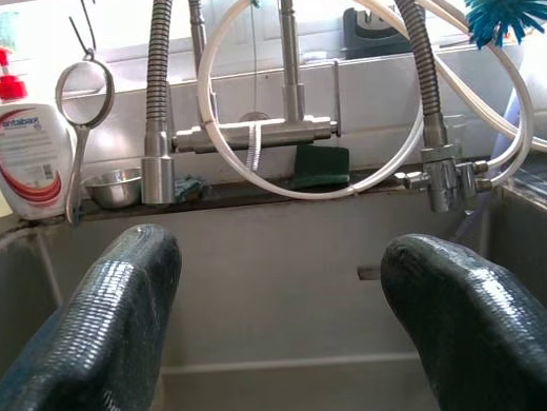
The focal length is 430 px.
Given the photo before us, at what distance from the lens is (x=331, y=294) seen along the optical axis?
1.635ft

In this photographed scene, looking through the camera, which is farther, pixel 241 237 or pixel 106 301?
pixel 241 237

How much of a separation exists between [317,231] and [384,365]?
0.194 meters

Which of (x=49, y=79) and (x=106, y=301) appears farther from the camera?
(x=49, y=79)

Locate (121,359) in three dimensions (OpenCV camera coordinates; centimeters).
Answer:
(-2.2, 2.3, 6.0)

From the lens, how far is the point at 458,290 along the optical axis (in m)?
0.073

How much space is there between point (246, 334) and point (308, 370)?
0.296ft

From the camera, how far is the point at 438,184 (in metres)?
0.330

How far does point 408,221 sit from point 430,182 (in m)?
0.144

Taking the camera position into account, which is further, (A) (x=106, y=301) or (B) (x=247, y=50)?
(B) (x=247, y=50)

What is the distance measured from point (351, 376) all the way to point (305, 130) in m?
0.299

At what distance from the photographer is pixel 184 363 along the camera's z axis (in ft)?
1.765

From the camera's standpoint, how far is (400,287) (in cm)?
9.5

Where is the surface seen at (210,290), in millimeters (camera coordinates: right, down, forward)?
(-76, 102, 501)

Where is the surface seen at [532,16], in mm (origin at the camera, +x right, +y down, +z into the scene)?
(188, -137, 315)

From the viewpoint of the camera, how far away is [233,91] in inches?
19.22

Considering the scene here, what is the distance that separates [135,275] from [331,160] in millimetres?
432

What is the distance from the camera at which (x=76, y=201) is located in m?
0.480

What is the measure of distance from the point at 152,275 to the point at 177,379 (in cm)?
50.8

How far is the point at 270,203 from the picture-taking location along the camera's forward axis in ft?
1.510

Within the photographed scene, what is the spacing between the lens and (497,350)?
0.203 ft
